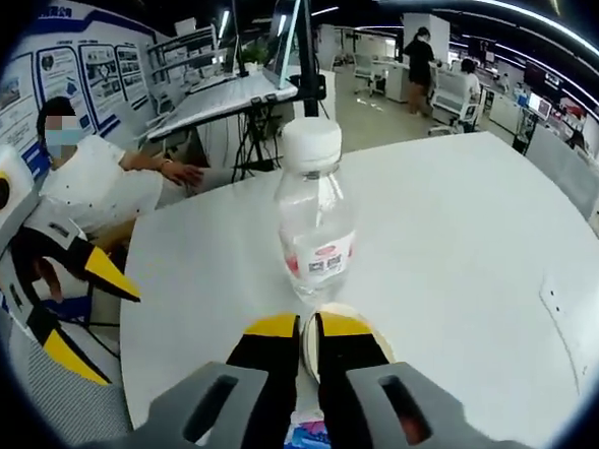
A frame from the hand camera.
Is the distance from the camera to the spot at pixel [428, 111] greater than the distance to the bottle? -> Yes
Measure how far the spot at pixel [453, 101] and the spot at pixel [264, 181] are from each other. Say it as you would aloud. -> Two hundred sixty-two centimetres
